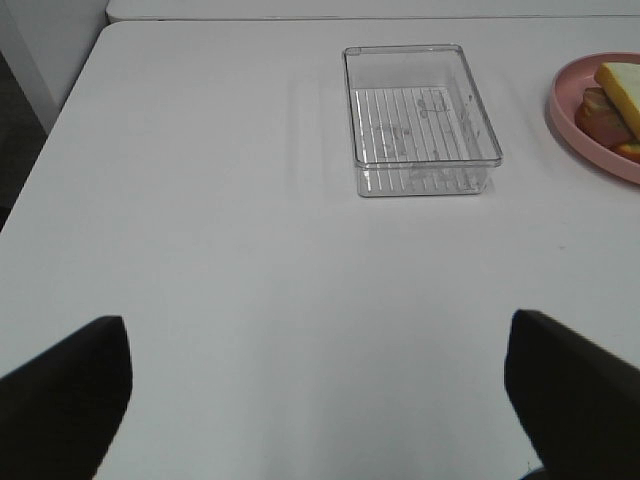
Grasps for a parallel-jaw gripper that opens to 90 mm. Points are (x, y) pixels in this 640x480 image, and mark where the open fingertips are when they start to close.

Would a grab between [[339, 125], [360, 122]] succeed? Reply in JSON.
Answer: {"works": true}

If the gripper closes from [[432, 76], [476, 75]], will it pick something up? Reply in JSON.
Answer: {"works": false, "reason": "slips"}

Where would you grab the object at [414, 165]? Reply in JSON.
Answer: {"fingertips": [[446, 121], [493, 119]]}

